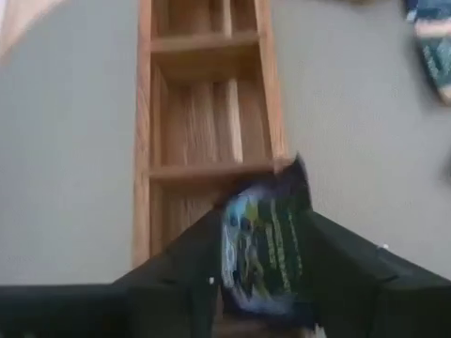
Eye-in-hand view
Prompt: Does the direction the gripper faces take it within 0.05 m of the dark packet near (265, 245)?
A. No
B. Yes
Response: B.

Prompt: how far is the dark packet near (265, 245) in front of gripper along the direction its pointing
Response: 15 mm.

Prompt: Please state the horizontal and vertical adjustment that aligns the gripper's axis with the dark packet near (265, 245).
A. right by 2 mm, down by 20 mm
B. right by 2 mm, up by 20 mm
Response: A.

